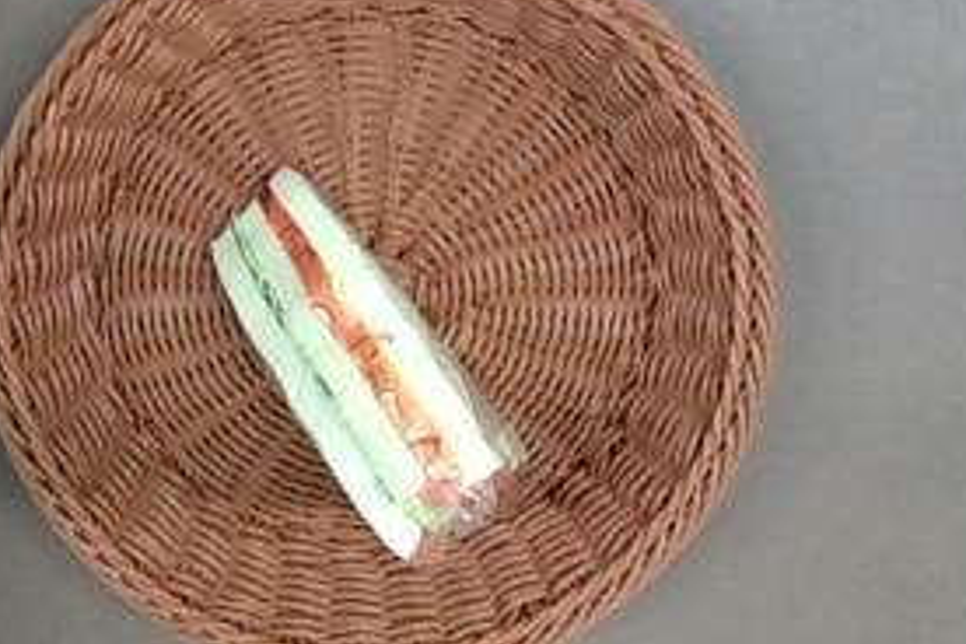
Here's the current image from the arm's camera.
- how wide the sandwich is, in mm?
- about 55mm
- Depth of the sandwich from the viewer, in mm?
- about 465mm
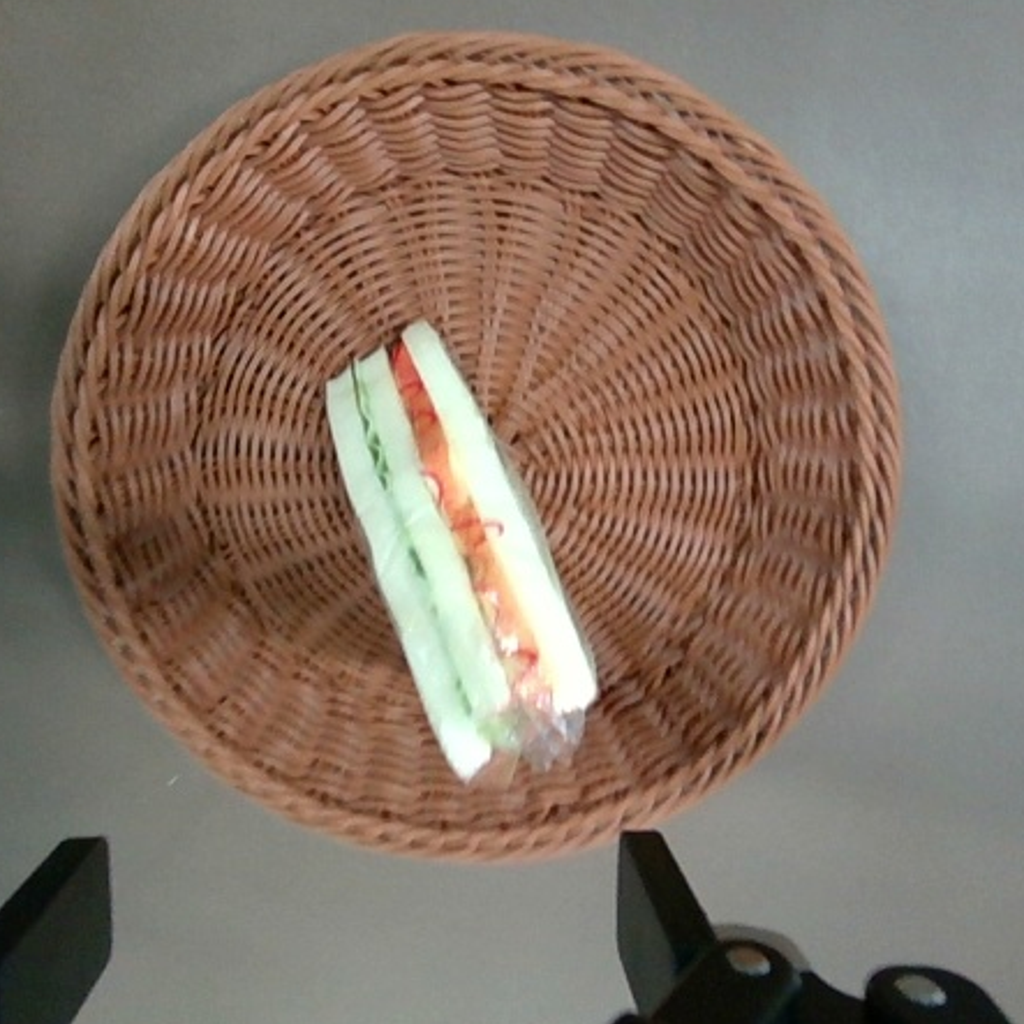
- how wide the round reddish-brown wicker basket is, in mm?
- about 289mm
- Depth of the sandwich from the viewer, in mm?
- about 276mm
